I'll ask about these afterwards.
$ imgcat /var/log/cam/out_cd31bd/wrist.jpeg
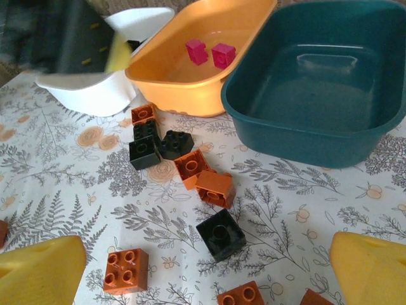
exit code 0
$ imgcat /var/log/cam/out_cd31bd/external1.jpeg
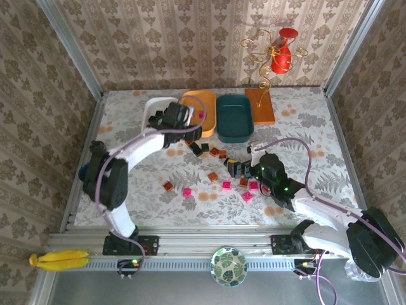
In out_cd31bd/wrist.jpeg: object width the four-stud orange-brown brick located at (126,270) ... 36 millimetres
